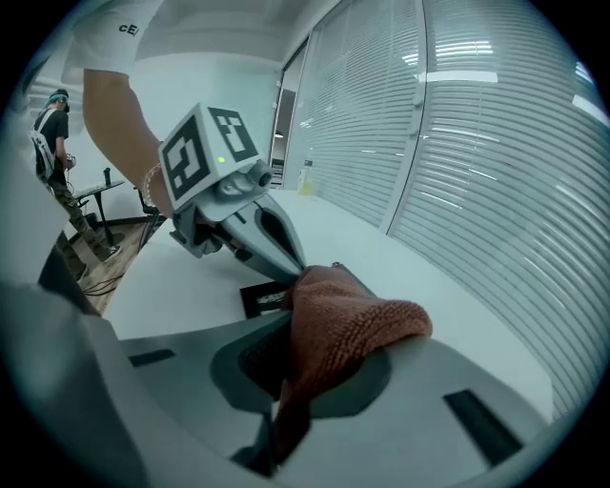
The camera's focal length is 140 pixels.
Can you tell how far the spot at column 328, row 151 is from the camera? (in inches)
27.0 inches
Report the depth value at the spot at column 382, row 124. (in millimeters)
397 millimeters
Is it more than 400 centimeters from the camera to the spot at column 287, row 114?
No
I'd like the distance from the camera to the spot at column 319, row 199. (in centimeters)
69.4 centimeters
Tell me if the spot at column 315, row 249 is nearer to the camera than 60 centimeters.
Yes
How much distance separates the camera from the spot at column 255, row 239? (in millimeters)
134 millimeters
